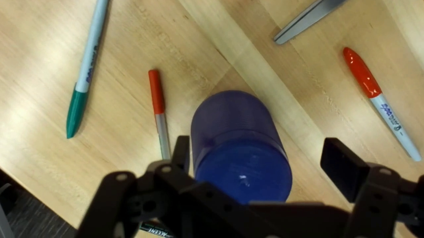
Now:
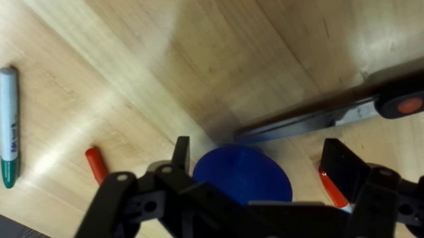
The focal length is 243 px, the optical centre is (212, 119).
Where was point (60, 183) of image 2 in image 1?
[115, 131]
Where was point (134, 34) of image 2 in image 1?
out of view
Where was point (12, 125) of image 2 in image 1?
[94, 48]
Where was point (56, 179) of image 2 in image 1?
[113, 124]
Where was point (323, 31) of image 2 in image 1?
out of view
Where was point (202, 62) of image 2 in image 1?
out of view
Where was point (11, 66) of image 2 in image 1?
out of view
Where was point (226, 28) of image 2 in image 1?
out of view
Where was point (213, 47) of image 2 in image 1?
out of view
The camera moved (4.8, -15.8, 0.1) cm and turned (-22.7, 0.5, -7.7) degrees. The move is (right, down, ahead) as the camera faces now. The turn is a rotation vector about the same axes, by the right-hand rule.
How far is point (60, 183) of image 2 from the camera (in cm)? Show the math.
In image 1: (115, 131)
Lens distortion: small
Corrected for the turn = (115, 131) rotated by (22.7, -0.5, 7.7) degrees = (111, 16)
Disparity in y = 16 - 183 = -167 px
Pixels from centre = 16 - 119 = -103 px
Depth = (focal length * move down - pixels from centre * move ahead) / disparity = (243 * (-15.8) - (-103) * 0.1) / (-167) = (-3839.4 - (-10.3)) / (-167) = -3829.1 / (-167) = 22.9 cm
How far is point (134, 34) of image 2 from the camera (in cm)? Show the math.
In image 1: out of view, so can't triangulate
Depth: about 12.6 cm
